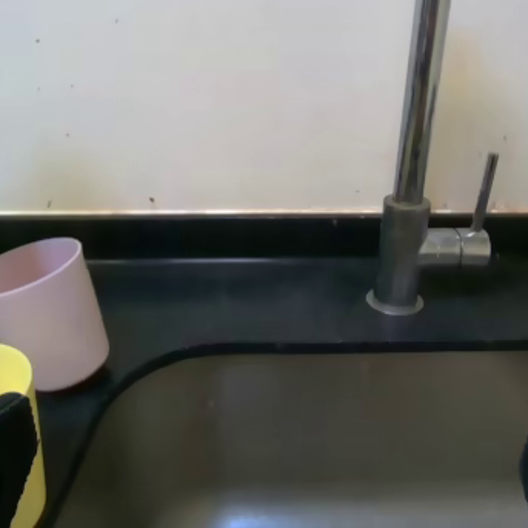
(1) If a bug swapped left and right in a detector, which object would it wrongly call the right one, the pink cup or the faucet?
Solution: the pink cup
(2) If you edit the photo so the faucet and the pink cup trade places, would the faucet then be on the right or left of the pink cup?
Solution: left
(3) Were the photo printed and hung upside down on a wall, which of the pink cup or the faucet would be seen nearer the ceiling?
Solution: the pink cup
